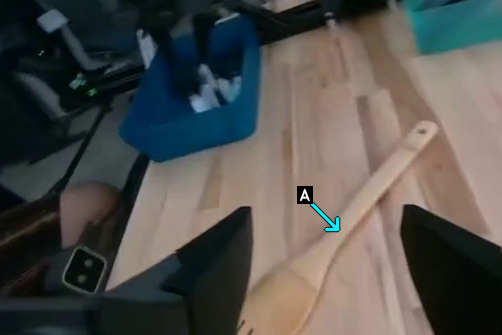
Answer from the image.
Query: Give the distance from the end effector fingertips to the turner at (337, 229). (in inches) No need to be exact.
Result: 9 inches
